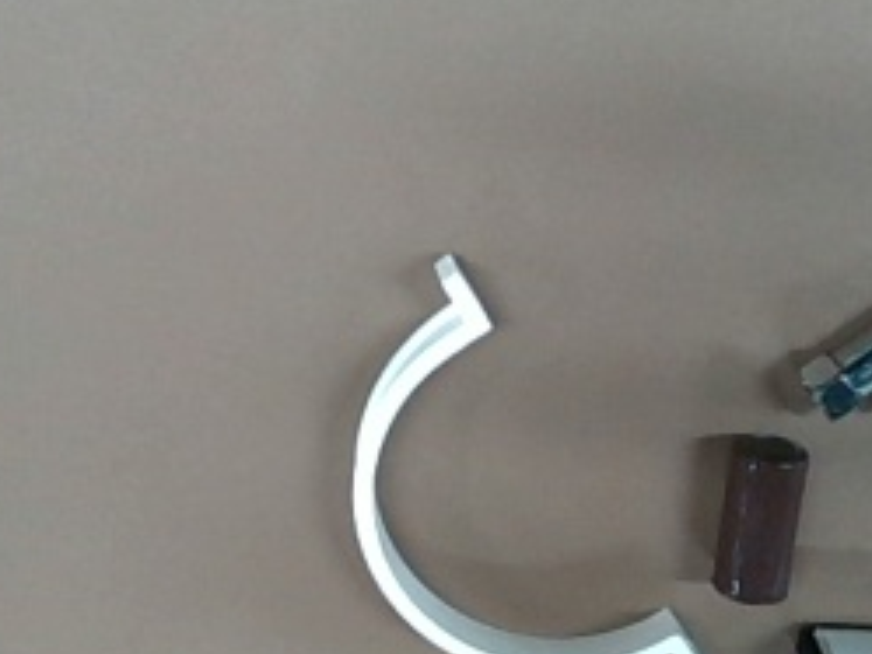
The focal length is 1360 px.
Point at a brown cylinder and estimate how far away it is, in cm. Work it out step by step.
Position in the image: (765, 480)
Edges: (747, 603), (772, 437)
Apparent size = √((772 − 747)² + (603 − 437)²) = 168 px
Physical size ≈ 6.6 cm
Distance = focal length × physical size / apparent size = 1360 × 6.6 / 168 = 53.4 cm
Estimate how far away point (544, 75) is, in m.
0.487
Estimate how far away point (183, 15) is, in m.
0.478
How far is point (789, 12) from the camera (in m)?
0.482
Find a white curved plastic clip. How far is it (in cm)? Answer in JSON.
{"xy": [625, 648], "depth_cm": 54.3}
